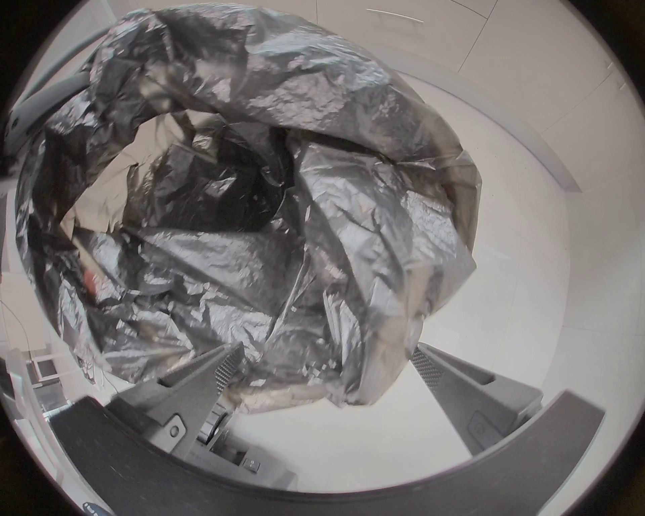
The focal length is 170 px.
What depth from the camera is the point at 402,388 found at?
1.000ft

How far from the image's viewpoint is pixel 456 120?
0.36m

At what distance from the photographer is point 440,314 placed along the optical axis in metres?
0.32

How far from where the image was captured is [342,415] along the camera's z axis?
306mm

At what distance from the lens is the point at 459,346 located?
1.015ft

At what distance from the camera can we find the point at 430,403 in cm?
29.8

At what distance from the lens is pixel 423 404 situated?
30.0 cm

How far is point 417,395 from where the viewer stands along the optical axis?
11.92 inches

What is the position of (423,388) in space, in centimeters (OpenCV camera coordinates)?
(22.9, 29.6, 30.4)

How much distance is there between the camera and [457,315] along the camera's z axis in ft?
1.03

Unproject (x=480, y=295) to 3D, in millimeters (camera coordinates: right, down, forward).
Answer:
(373, 87, 317)

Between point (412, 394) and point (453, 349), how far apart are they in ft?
0.45

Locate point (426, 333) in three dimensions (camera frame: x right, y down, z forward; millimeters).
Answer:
(217, 156, 315)
